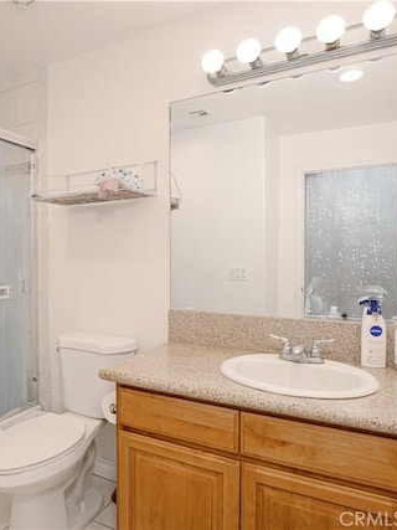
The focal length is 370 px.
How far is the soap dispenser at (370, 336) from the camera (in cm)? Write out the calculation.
Opposite edges: (372, 295), (374, 368)
Physical size ≈ 26.6 cm
Size in the image = √((374 − 372)² + (368 − 295)²) = 73 px
Depth = focal length × physical size / size in the image = 370 × 26.6 / 73 = 134.8 cm
